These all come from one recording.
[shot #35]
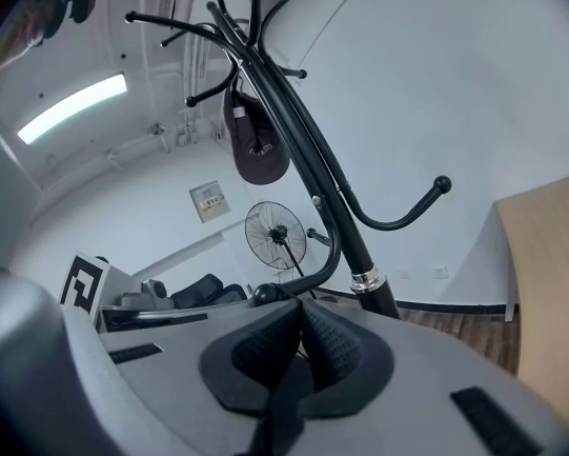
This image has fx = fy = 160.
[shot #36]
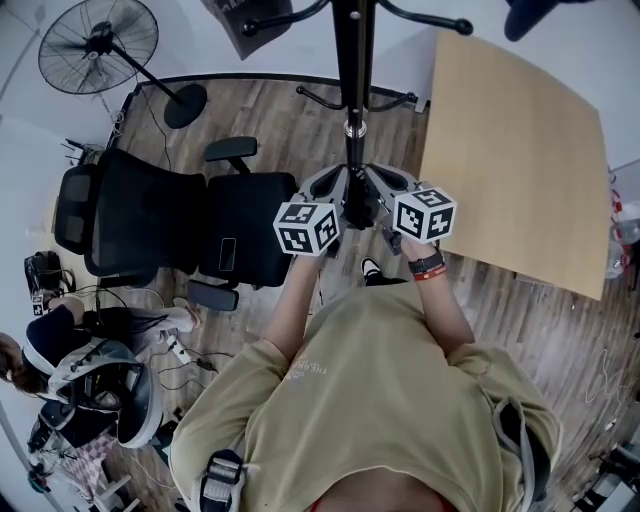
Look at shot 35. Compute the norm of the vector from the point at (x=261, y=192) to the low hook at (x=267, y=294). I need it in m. approximately 2.45 meters
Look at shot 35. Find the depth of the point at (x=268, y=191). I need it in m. approximately 2.26 meters
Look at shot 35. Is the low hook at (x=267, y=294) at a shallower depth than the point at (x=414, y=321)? yep
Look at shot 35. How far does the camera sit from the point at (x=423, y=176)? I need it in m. approximately 0.67 meters
